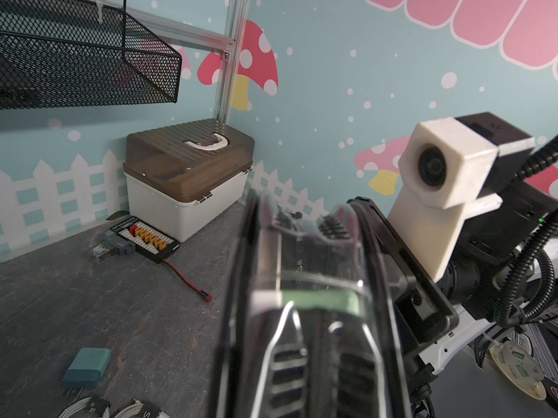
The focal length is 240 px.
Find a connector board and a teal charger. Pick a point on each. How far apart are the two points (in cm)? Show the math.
Connector board: at (157, 245), depth ≈ 58.3 cm
Teal charger: at (84, 372), depth ≈ 36.0 cm
Gap in the image plane ≈ 15.0 cm
Depth gap = 58.3 - 36.0 = 22.3 cm
Total distance = sqrt(gap in the image plane^2 + depth gap^2) = sqrt(15.0^2 + 22.3^2) = 26.9 cm
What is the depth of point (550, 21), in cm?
45.5
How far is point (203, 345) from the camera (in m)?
0.470
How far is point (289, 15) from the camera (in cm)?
64.0
